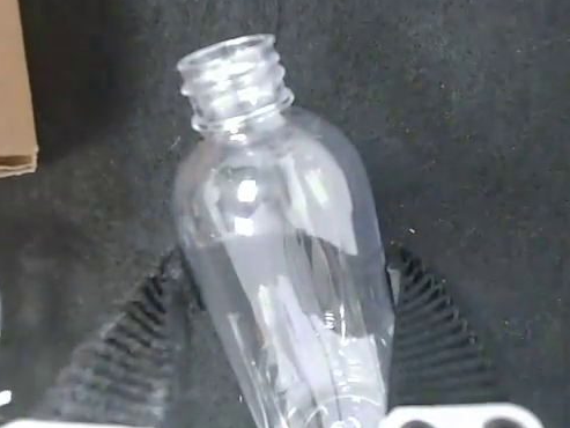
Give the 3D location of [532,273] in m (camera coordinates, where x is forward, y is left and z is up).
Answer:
(0.157, -0.075, -0.018)

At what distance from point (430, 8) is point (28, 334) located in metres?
0.15

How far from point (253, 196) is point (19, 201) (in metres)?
0.07

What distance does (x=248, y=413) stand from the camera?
0.16 metres

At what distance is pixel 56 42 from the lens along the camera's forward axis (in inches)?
5.84

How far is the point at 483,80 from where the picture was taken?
149mm

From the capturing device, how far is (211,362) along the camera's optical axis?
0.499 feet

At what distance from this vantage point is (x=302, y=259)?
133 mm

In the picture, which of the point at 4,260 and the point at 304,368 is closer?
the point at 304,368

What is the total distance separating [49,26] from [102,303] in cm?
8.0

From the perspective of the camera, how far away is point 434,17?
0.15 m

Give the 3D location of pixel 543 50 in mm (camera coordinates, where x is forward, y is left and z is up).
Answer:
(147, -74, 47)

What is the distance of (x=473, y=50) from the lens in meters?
0.15

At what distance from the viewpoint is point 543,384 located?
0.16 meters

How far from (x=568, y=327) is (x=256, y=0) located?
13.4 cm

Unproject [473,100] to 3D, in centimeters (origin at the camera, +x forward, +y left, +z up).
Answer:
(14.9, -5.5, 3.3)

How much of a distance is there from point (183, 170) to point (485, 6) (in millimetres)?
97

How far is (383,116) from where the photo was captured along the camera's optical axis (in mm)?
150

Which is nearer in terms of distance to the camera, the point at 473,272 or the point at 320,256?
the point at 320,256

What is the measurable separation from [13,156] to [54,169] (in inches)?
0.76

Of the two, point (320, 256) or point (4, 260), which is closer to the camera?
point (320, 256)
